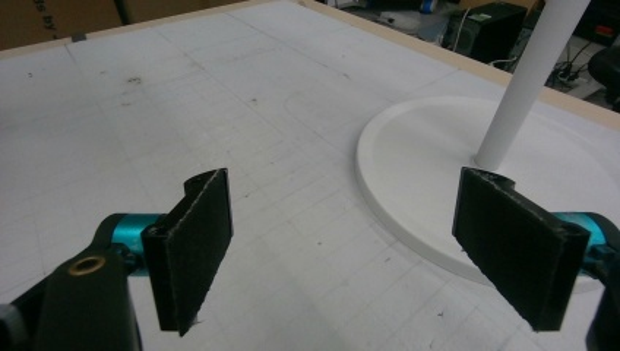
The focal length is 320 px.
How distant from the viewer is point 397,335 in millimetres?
164

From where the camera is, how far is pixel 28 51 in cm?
44.8

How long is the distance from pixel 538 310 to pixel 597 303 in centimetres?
15.4

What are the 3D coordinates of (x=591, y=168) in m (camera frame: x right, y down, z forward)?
(0.215, -0.006, 0.239)

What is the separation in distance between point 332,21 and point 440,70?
0.755ft

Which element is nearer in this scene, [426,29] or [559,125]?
[559,125]

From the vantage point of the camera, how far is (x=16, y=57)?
1.414ft

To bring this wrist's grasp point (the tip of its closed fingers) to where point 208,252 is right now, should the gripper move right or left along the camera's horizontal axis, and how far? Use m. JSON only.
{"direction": "left", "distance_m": 0.036}

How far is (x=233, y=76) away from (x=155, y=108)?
101 millimetres

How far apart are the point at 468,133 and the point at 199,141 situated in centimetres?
24.0

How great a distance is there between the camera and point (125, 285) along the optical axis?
0.06 m

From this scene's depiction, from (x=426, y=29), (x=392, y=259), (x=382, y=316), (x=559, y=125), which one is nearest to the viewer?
(x=382, y=316)

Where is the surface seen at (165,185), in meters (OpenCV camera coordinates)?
(-0.113, 0.007, 0.250)

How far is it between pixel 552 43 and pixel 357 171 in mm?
142

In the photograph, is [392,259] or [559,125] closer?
[392,259]

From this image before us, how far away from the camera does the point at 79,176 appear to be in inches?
10.20

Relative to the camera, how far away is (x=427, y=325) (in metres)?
0.17

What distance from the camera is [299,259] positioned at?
199 mm

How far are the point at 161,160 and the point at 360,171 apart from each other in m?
0.17

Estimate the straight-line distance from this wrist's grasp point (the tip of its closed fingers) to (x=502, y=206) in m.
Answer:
0.05

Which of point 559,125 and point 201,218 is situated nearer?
point 201,218

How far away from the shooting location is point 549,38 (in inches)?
7.06

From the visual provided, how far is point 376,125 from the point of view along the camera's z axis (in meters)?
0.29

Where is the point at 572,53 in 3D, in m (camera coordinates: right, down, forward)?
(1.733, -0.808, 2.069)

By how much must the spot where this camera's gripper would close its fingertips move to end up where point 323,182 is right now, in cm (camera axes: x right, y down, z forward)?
(0.3, -0.4, 13.7)

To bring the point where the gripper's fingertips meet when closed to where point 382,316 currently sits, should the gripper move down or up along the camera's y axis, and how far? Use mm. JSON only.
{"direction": "down", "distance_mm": 68}

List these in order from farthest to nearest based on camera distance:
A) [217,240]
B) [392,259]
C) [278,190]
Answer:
[278,190], [392,259], [217,240]
